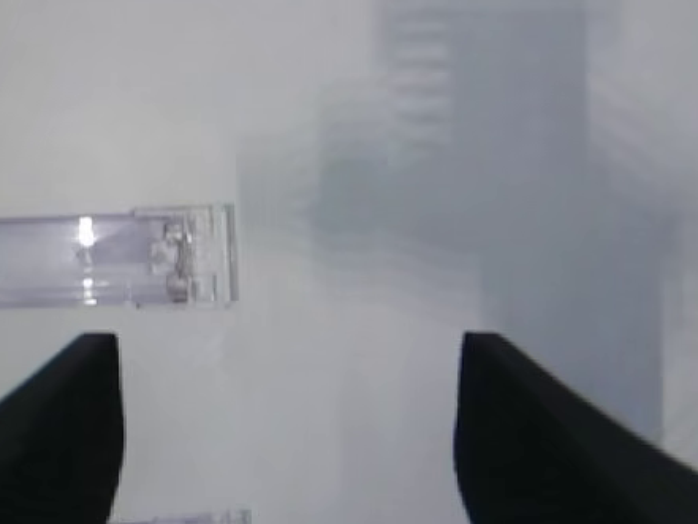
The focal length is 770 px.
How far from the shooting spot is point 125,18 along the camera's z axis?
0.880 ft

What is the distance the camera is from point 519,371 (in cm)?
10.6

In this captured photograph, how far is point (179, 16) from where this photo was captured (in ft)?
0.885

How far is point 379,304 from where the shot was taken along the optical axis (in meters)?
0.298

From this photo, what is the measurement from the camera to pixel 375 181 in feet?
0.945

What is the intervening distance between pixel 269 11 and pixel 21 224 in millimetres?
121

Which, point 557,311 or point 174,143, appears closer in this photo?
point 174,143

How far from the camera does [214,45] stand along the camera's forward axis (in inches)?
10.74

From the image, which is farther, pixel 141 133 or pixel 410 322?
pixel 410 322

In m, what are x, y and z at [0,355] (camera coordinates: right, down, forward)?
(-0.134, 0.036, 0.291)

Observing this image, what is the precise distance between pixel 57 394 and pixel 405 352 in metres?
0.218

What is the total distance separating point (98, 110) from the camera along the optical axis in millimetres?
274

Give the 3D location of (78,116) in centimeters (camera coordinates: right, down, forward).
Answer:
(-9.9, -5.3, 27.4)

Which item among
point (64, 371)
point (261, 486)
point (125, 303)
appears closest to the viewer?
point (64, 371)

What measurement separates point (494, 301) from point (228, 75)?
13.2 cm

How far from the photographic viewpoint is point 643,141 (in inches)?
11.53

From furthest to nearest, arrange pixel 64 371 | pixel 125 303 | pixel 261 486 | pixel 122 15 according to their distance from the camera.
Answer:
pixel 261 486 → pixel 125 303 → pixel 122 15 → pixel 64 371

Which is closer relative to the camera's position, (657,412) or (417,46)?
(417,46)

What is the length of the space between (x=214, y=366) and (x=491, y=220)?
0.120m

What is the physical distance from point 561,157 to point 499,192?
26 mm

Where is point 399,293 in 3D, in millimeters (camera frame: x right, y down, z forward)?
(19, 12, 298)

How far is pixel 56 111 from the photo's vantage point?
0.273 meters

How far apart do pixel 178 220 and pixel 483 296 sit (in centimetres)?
12.0
